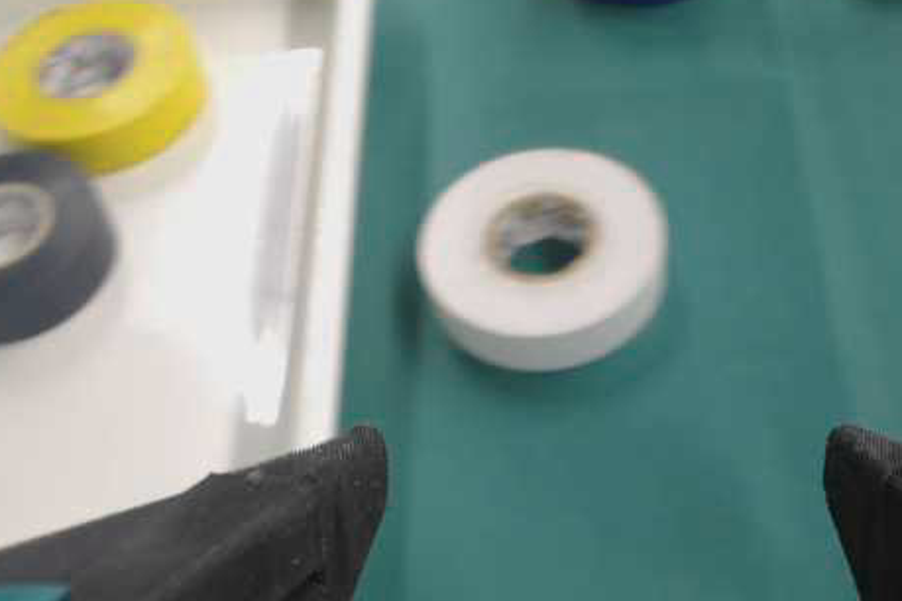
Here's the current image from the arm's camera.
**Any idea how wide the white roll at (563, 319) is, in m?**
0.077 meters

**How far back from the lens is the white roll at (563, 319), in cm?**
37.1 centimeters

